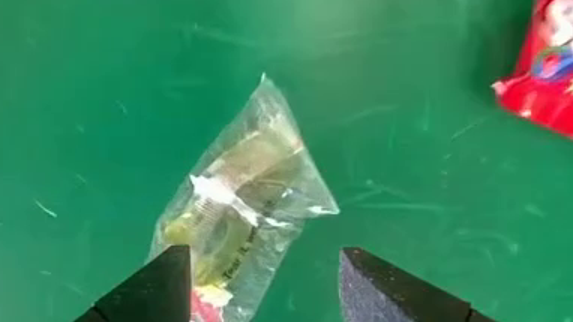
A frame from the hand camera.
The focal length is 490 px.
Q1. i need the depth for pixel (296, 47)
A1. 12.5 centimeters

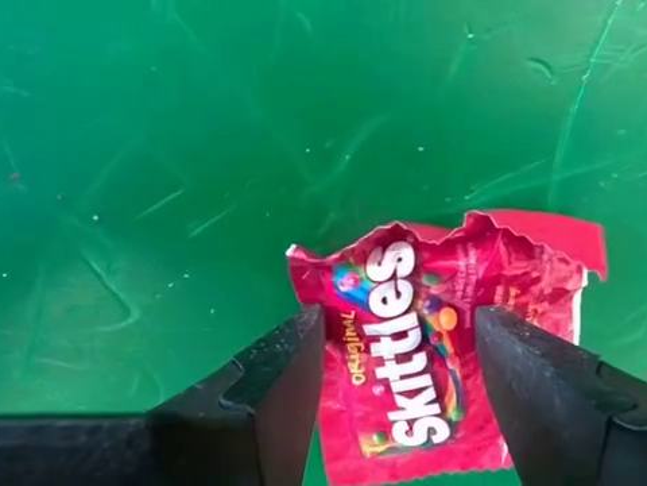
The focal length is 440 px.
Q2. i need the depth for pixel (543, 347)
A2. 7.7 centimeters

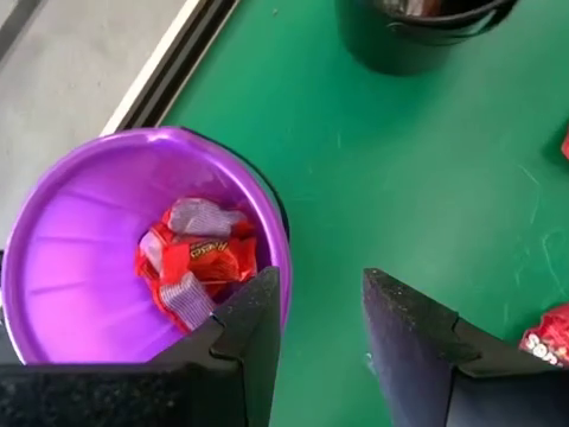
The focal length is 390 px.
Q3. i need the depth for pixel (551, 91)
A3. 32.2 centimeters

